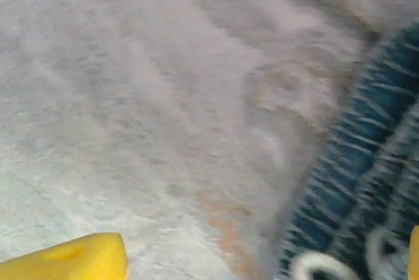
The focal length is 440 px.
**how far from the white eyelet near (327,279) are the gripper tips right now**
Approximately 0.099 m.

